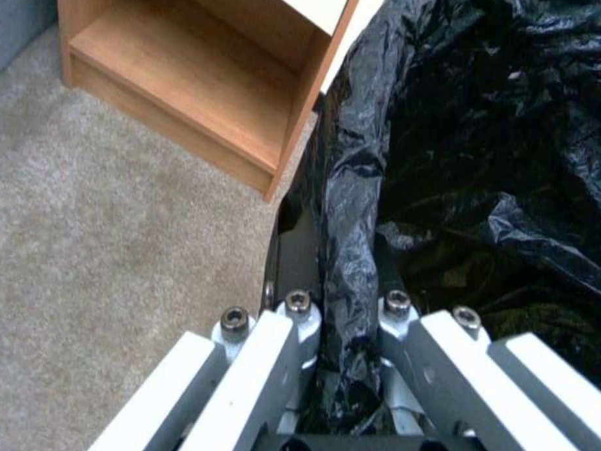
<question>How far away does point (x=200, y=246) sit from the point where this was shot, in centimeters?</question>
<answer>Depth: 51.4 cm.</answer>
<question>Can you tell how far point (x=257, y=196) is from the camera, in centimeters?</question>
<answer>About 62.4 cm.</answer>
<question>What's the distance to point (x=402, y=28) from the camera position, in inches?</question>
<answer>The depth is 4.7 in.</answer>
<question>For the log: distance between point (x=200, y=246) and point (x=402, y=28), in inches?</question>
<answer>Somewhere around 17.7 in.</answer>
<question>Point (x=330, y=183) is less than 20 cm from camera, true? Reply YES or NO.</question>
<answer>YES.</answer>
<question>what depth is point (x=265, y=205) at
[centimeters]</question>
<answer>About 62.3 cm from the camera.</answer>
